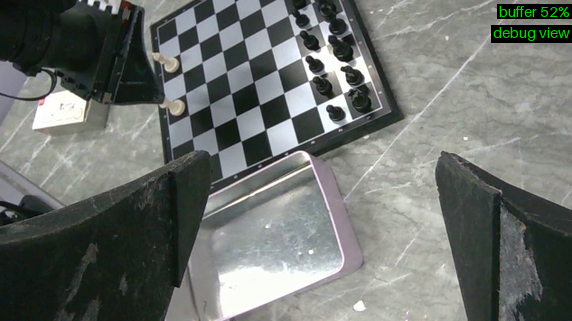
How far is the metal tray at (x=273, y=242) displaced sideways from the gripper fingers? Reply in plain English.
The arm's lateral step to align the jaws with the metal tray at (x=273, y=242) is 60 millimetres to the left.
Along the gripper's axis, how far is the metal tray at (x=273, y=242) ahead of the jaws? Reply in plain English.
Projected onto the approach axis, the distance from the fingertips to the metal tray at (x=273, y=242) comes to 75 millimetres.
